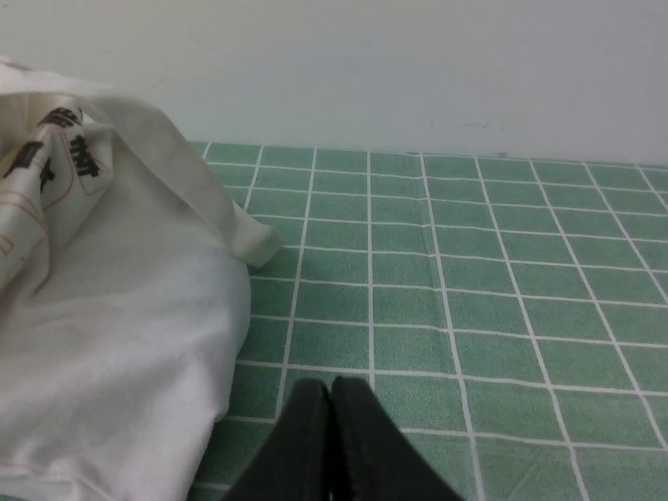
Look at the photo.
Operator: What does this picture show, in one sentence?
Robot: It shows a dark gripper over a green, grid-lined surface with a rumpled white fabric item lying on the left.
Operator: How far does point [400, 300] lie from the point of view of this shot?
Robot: about 0.391m
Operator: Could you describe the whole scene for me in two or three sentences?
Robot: A green surface marked with a grid of pale lines stretches back to a plain, light-coloured wall. On the left sits a crumpled white fabric item, possibly a cloth bag, with a strap-like strip and some dark printed marks. The dark tips of a gripper poke in at the bottom centre.
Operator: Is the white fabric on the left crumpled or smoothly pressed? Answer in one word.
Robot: Crumpled
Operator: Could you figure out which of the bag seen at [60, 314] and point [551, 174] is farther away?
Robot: point [551, 174]
